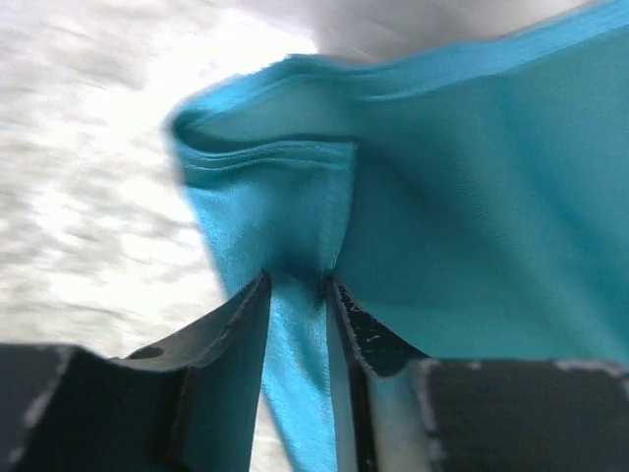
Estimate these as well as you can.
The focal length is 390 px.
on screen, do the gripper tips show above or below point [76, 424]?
In the picture, the gripper tips are above point [76, 424].
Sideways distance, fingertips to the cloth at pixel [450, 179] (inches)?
To be in line with the cloth at pixel [450, 179], the fingertips should slide 2.1 inches right.
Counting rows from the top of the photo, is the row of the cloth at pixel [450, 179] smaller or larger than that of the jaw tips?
The row number is smaller for the cloth at pixel [450, 179].
